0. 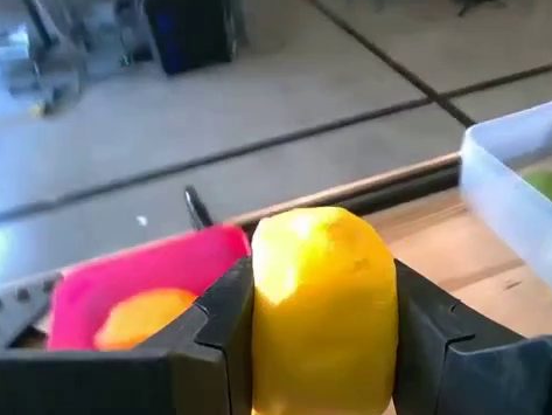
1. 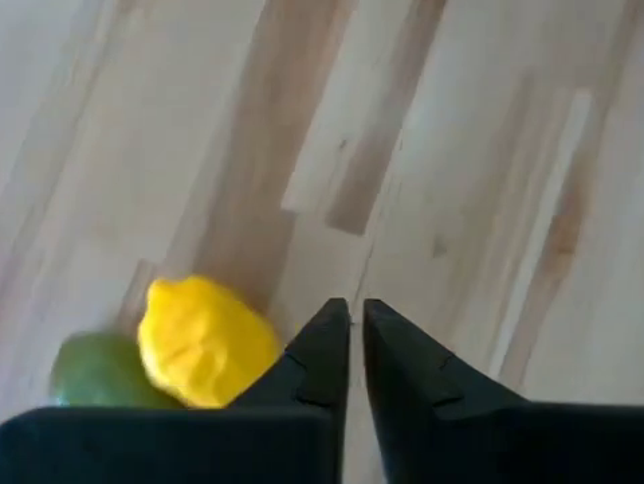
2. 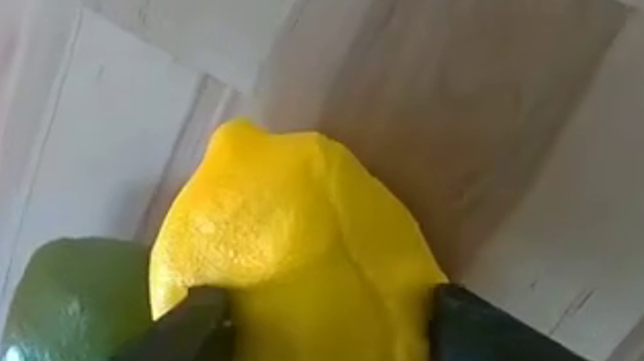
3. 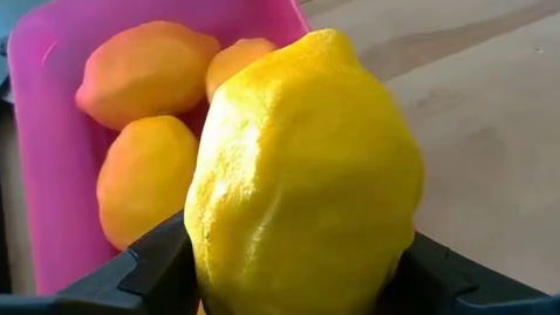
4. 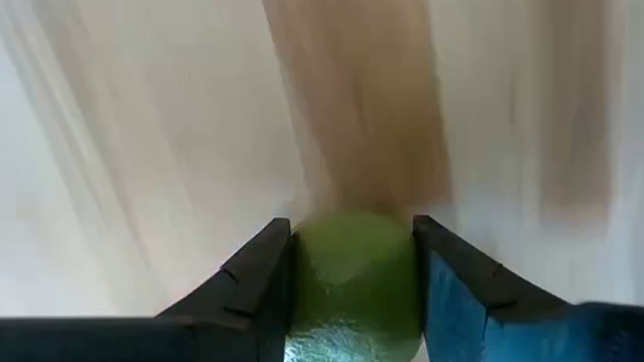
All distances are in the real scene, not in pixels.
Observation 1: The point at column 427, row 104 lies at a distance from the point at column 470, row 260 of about 3.2 inches.
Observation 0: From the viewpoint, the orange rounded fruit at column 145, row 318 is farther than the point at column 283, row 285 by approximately 6.0 inches.
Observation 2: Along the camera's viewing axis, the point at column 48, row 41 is 5.2 inches out.
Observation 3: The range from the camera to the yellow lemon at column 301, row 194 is 2.5 inches.
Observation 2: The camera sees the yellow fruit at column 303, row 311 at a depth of 3.7 inches.
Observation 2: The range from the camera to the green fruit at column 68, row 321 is 4.2 inches.
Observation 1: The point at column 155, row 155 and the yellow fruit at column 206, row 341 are 3.9 inches apart.
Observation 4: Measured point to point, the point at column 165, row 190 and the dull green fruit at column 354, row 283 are 2.8 inches apart.
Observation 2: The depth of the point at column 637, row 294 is 4.7 inches.
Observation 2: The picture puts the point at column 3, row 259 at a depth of 6.0 inches.
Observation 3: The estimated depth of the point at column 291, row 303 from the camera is 2.7 inches.
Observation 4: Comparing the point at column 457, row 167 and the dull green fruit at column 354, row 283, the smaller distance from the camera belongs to the dull green fruit at column 354, row 283.
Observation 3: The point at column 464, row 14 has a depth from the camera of 8.5 inches.
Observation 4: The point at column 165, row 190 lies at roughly 5.0 inches from the camera.
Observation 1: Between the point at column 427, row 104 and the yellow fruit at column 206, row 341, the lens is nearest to the yellow fruit at column 206, row 341.
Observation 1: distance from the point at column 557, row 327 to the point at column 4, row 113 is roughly 11.4 inches
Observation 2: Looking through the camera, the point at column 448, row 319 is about 3.6 inches away.
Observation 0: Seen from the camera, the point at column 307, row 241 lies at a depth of 3.3 inches.
